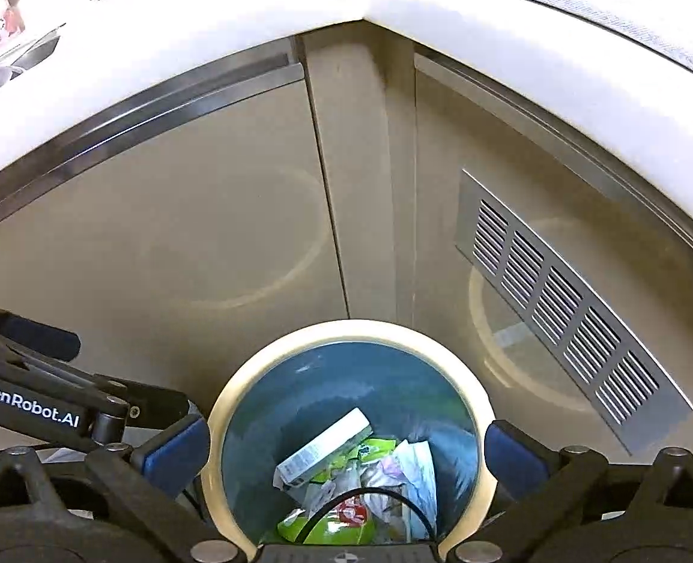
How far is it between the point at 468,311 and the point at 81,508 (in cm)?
39.3

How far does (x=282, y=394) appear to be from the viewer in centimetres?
53.4

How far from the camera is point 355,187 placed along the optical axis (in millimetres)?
442

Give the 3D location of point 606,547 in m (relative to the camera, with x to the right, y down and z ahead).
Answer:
(0.038, 0.038, 0.049)

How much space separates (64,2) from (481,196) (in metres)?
0.795

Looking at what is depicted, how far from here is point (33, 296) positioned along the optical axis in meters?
0.329

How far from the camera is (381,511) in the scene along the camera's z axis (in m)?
0.528

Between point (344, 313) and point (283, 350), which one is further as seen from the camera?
point (344, 313)

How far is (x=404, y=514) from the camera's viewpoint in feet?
1.746

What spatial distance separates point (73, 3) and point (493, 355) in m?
0.848

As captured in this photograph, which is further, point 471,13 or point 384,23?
point 384,23

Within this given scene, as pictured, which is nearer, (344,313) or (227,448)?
(227,448)

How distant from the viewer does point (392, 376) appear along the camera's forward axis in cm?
53.8

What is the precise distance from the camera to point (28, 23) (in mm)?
562

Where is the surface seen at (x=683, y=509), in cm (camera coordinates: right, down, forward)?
(5.8, 3.8, 5.3)

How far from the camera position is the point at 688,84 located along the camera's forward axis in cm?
15.3

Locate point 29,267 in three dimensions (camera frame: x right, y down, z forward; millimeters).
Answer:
(-265, -17, 310)

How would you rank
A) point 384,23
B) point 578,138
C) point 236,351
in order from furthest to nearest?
1. point 236,351
2. point 384,23
3. point 578,138

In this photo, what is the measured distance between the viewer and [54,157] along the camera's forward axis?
0.882 feet

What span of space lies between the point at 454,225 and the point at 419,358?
16.4 cm

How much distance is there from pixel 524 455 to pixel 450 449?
460mm

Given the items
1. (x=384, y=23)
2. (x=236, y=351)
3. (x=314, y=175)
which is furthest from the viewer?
(x=236, y=351)

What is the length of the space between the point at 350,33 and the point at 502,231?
195 millimetres
